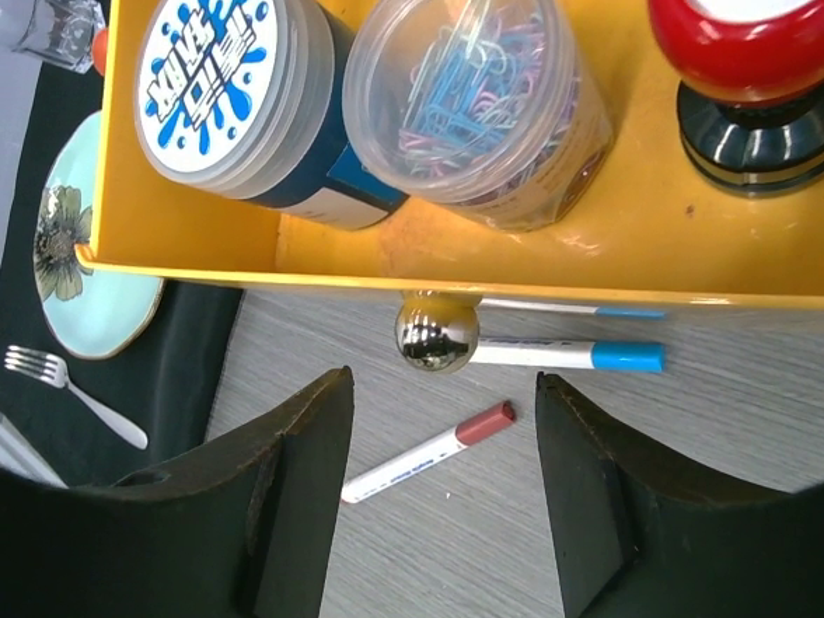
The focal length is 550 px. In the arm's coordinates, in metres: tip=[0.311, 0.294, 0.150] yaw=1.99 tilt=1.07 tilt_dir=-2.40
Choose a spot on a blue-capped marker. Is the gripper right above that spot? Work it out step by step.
Blue-capped marker: pixel (611, 356)
Spot straight below the gripper: (440, 387)
Gap right in the picture ~ 0.016 m
Gap up in the picture ~ 0.013 m
Picture right, in the arm's axes = (cos(yaw), sin(yaw)) = (cos(1.99), sin(1.99)) = (-0.407, 0.913)
Picture up, in the arm's axes = (-sin(yaw), cos(yaw)) = (-0.913, -0.407)
Move = gap right * picture right + gap up * picture up = 0.016 * (-0.407, 0.913) + 0.013 * (-0.913, -0.407) = (-0.018, 0.009) m
Target = tip + move = (0.311, 0.294) + (-0.018, 0.009) = (0.293, 0.303) m
Length of the move = sqrt((-0.018)**2 + 0.009**2) = 0.02012 m
Lined up (within 0.02 m)? 0.02012 >= 0.02, so no
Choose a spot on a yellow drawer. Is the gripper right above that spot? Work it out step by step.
Yellow drawer: pixel (652, 238)
Spot straight below the gripper: (440, 387)
Gap right in the picture ~ 0.051 m
Gap up in the picture ~ 0.042 m
Picture right, in the arm's axes = (cos(yaw), sin(yaw)) = (cos(1.99), sin(1.99)) = (-0.407, 0.913)
Picture up, in the arm's axes = (-sin(yaw), cos(yaw)) = (-0.913, -0.407)
Move = gap right * picture right + gap up * picture up = 0.051 * (-0.407, 0.913) + 0.042 * (-0.913, -0.407) = (-0.059, 0.029) m
Target = tip + move = (0.311, 0.294) + (-0.059, 0.029) = (0.252, 0.323) m
Length of the move = sqrt((-0.059)**2 + 0.029**2) = 0.066 m
Lined up (within 0.02 m)? 0.066 >= 0.02, so no
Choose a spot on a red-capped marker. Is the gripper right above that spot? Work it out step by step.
Red-capped marker: pixel (446, 444)
Spot straight below the gripper: (440, 387)
Gap right in the picture ~ -0.072 m
Gap up in the picture ~ -0.031 m
Picture right, in the arm's axes = (cos(yaw), sin(yaw)) = (cos(1.99), sin(1.99)) = (-0.407, 0.913)
Picture up, in the arm's axes = (-sin(yaw), cos(yaw)) = (-0.913, -0.407)
Move = gap right * picture right + gap up * picture up = -0.072 * (-0.407, 0.913) + (-0.031) * (-0.913, -0.407) = (0.058, -0.053) m
Target = tip + move = (0.311, 0.294) + (0.058, -0.053) = (0.369, 0.241) m
Length of the move = sqrt(0.058**2 + (-0.053)**2) = 0.079 m
Lined up (within 0.02 m)? 0.079 >= 0.02, so no
